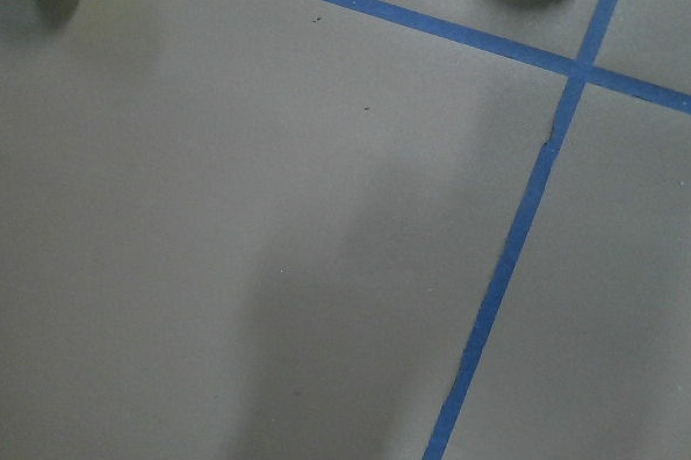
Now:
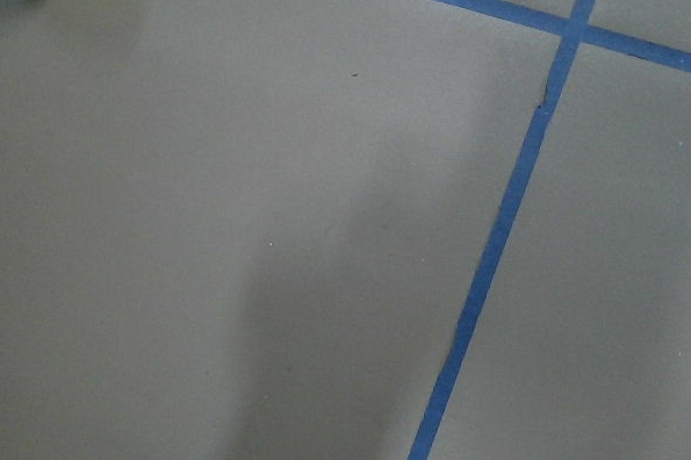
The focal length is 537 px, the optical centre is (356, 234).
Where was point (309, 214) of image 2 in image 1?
[319, 243]
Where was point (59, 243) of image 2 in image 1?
[73, 265]
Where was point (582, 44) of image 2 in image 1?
[588, 85]
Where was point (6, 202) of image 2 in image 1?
[21, 224]
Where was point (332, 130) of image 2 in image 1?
[344, 162]
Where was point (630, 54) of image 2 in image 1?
[634, 95]
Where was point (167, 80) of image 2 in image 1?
[183, 109]
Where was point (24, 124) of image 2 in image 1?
[41, 148]
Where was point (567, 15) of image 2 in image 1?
[573, 56]
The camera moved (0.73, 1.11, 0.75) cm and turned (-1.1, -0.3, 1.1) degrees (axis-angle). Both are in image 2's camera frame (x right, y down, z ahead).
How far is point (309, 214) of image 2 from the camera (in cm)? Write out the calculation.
In image 1: (319, 243)
Lens distortion: small
With the camera's turn undone = (319, 243) rotated by (1.1, 0.3, -1.1) degrees = (322, 233)
Disparity in y = 233 − 214 = 19 px
Pixels from centre = 233 − 234 = -1 px
Depth = (focal length × move down − pixels from centre × move ahead) ÷ disparity = (537 × 1.11 − (-1) × 0.75) ÷ 19 = (596.07 − (-0.75)) ÷ 19 = 596.82 ÷ 19 = 31.4 cm
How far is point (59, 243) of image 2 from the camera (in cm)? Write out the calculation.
In image 1: (73, 265)
Lens distortion: small
With the camera's turn undone = (73, 265) rotated by (1.1, 0.3, -1.1) degrees = (77, 260)
Disparity in x = 77 − 59 = 18 px
Pixels from centre = 77 − 356 = -279 px
Depth = (focal length × move right − pixels from centre × move ahead) ÷ disparity = (537 × 0.73 − (-279) × 0.75) ÷ 18 = (392.01 − (-209.25)) ÷ 18 = 601.26 ÷ 18 = 33.4 cm
